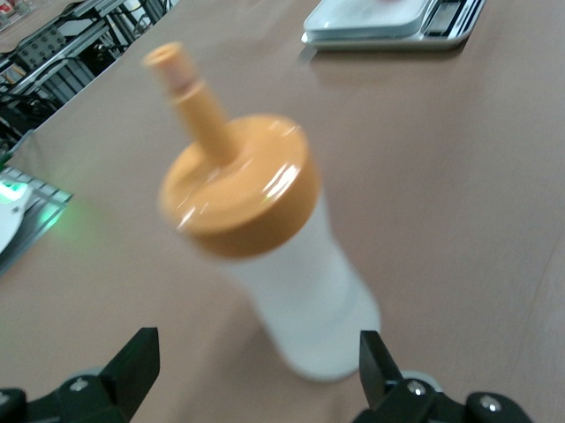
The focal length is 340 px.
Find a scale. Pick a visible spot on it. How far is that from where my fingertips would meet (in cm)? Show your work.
Where the fingertips would meet: pixel (262, 337), depth ≈ 16.4 cm
Scale: pixel (340, 24), depth ≈ 40.7 cm
Forward = object depth - fingertip depth = 40.7 - 16.4 = 24.3 cm
Right of the fingertips ≈ 7.8 cm
Down from the fingertips ≈ -28.7 cm
Straight-line distance = √(forward² + right² + down²) = √(24.3² + 7.8² + (-28.7)²) = 38.4 cm
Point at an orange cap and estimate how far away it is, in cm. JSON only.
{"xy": [240, 191], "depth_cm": 10.2}
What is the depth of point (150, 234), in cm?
34.5
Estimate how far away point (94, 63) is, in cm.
128.1
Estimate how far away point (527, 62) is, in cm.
32.4
